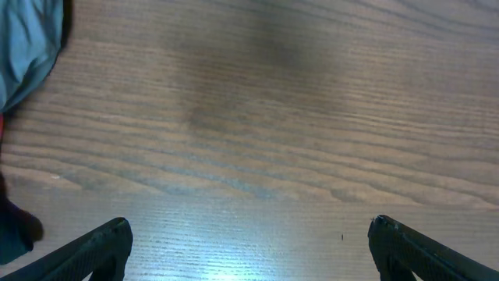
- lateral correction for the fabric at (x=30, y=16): left
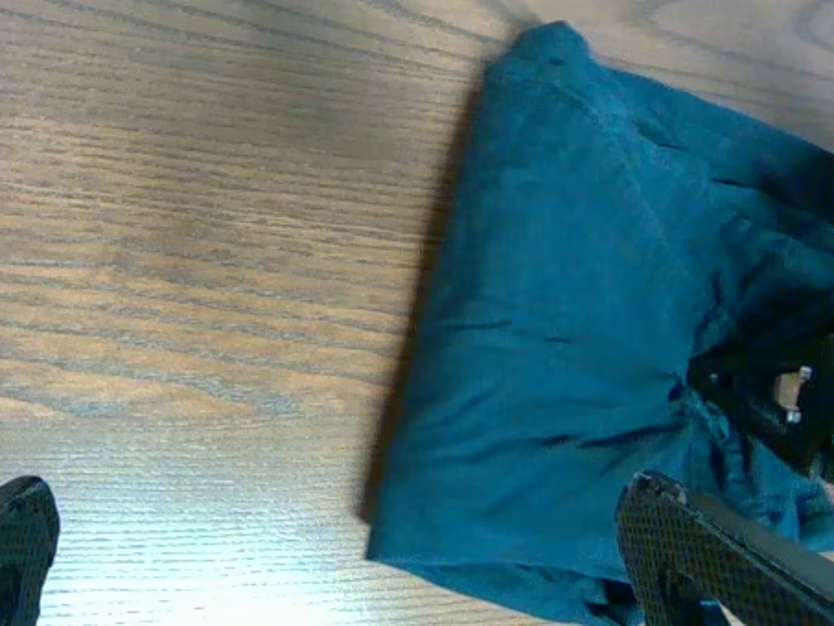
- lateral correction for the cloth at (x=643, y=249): right
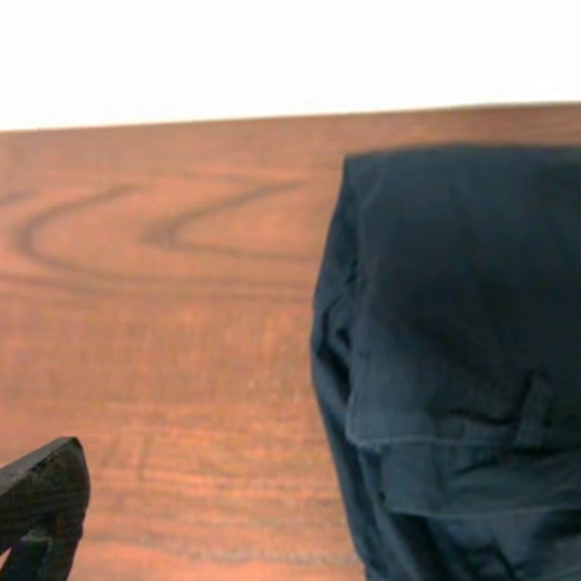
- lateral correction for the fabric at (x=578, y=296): right
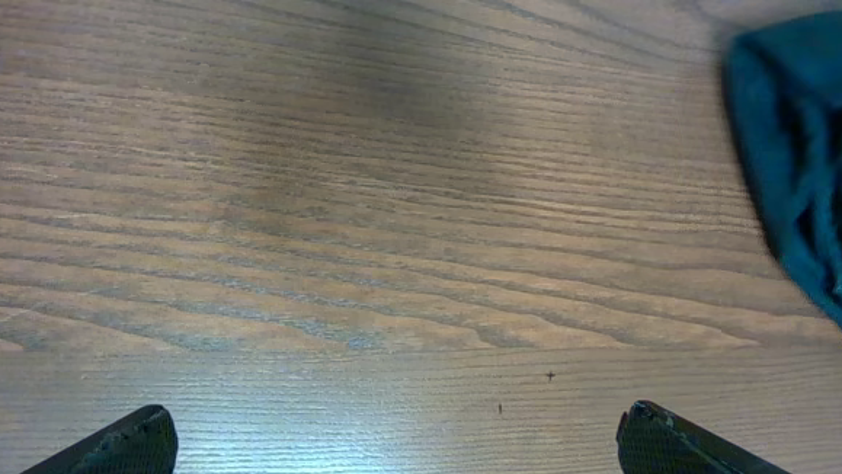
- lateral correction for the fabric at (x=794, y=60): right
